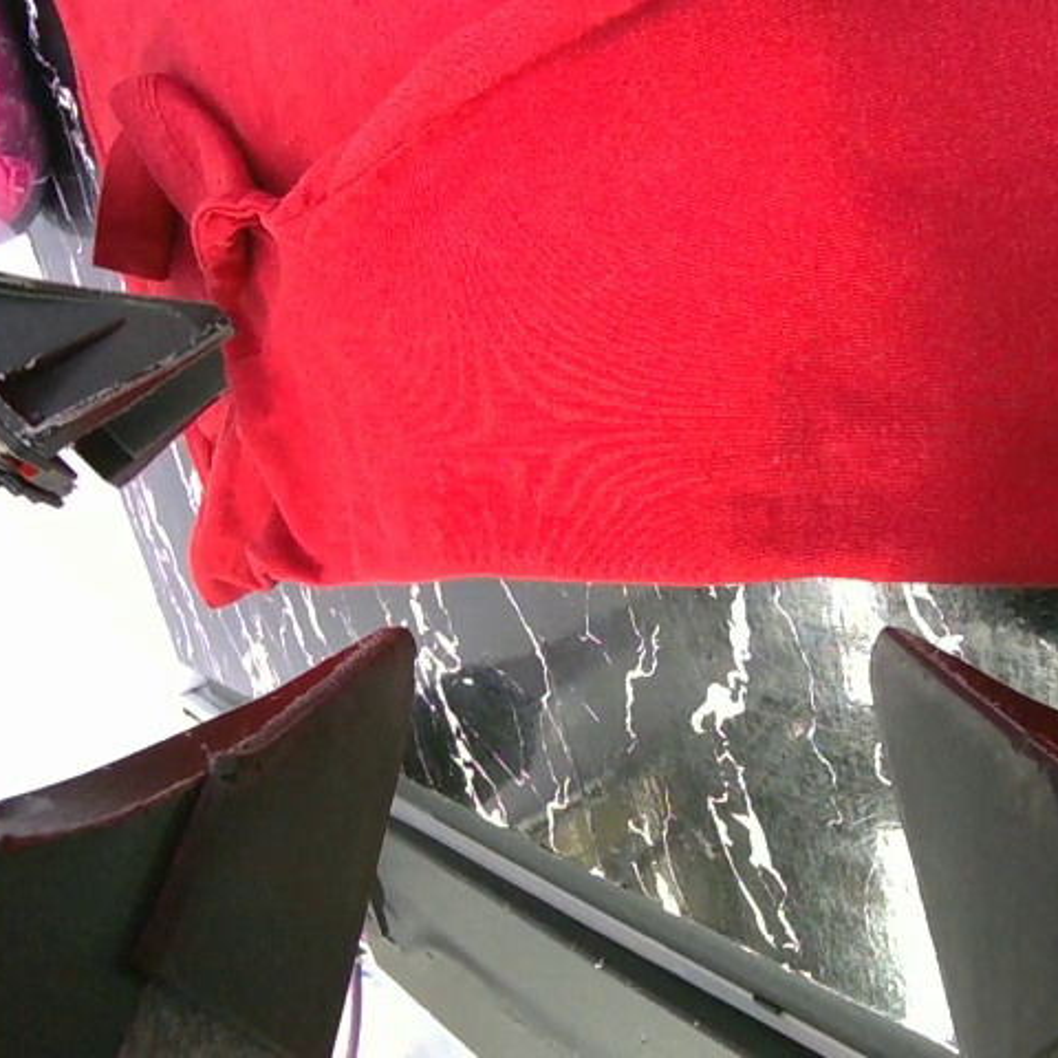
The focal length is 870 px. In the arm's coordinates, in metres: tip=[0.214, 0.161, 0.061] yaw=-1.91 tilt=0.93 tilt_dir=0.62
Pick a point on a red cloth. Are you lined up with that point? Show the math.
Red cloth: pixel (682, 292)
Where the gripper would land if it went straight down: (793, 580)
Offset right in the picture ≈ -0.035 m
Offset up in the picture ≈ 0.053 m
Picture right, in the arm's axes = (cos(yaw), sin(yaw)) = (cos(-1.91), sin(-1.91)) = (-0.333, -0.943)
Picture up, in the arm's axes = (-sin(yaw), cos(yaw)) = (0.943, -0.333)
Move = offset right · picture right + offset up · picture up = -0.035 · (-0.333, -0.943) + 0.053 · (0.943, -0.333) = (0.062, 0.015) m
Target = tip + move = (0.214, 0.161) + (0.062, 0.015) = (0.276, 0.176) m
Distance to move = √(0.062² + 0.015²) = 0.064 m
Lined up (within 0.02 m)? 0.064 ≥ 0.02, so no
